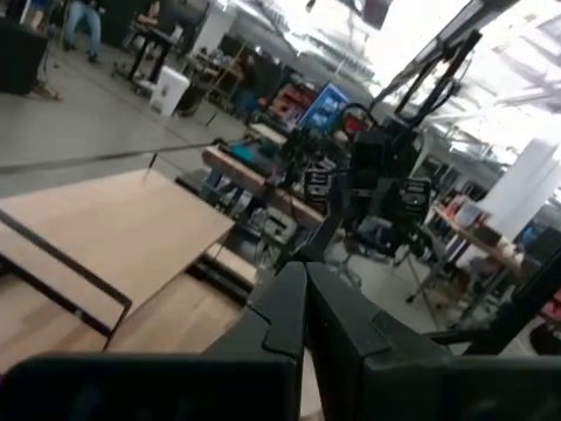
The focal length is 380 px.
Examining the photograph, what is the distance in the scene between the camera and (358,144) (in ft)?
1.829

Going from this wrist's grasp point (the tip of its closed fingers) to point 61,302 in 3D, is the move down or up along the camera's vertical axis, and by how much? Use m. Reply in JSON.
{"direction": "down", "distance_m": 0.064}

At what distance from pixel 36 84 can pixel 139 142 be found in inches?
41.20

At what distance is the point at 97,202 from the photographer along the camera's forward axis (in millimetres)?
509

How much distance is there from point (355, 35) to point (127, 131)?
9.628 ft

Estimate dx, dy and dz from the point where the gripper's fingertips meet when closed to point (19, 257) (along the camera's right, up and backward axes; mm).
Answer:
(-253, -24, -237)

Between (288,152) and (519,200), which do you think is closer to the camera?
(288,152)

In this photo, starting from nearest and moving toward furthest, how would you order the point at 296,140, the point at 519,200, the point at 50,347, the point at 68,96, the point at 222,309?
the point at 50,347, the point at 222,309, the point at 296,140, the point at 68,96, the point at 519,200

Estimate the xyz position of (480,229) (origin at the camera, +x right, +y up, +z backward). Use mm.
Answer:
(2008, -195, -3805)

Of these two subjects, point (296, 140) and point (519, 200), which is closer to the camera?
point (296, 140)

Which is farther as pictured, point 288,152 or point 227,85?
point 227,85

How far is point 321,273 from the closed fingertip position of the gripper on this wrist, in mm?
15

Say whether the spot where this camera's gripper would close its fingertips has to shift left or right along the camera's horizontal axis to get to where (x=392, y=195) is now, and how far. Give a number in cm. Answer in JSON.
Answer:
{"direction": "right", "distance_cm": 15.4}

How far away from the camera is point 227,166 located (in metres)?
1.806

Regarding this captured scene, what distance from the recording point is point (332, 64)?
478.5 cm

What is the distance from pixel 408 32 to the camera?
453.3cm

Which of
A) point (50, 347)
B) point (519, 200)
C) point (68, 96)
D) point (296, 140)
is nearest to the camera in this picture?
point (50, 347)

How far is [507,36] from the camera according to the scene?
3.994 meters

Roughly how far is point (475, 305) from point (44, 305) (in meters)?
4.026

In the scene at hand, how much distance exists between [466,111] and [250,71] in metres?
2.747

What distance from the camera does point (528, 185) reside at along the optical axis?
421.1 centimetres

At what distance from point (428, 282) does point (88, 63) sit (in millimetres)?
5149

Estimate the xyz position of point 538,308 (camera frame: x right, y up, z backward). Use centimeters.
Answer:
(46.3, -17.6, -67.9)

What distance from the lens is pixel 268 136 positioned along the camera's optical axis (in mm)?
2288

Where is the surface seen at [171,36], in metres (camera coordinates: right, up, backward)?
(-1.405, 2.229, -4.837)

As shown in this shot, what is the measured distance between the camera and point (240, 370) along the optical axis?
0.035 metres

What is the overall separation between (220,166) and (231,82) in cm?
346.1
